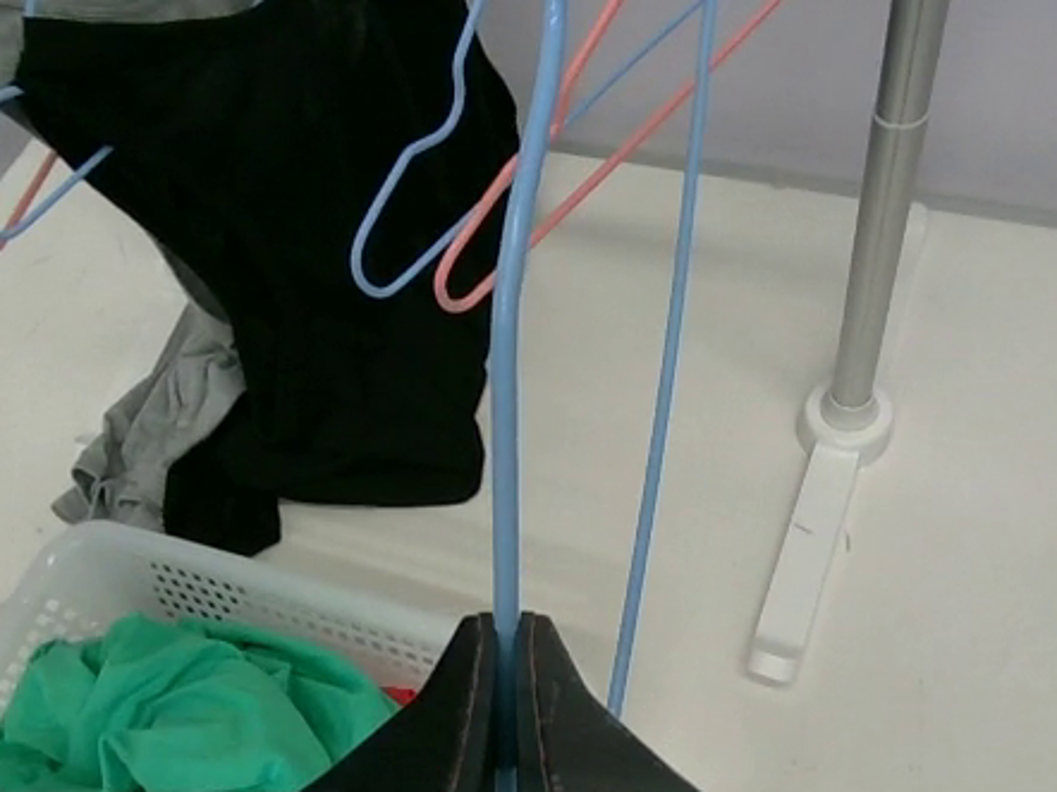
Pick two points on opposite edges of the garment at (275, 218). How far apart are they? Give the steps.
True size ≈ 30.1 cm
Edges: (235, 14), (333, 502)
Apparent size = √((333 - 235)² + (502 - 14)²) = 498 px
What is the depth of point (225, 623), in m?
0.535
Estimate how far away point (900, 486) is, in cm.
60.0
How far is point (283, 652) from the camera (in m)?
0.508
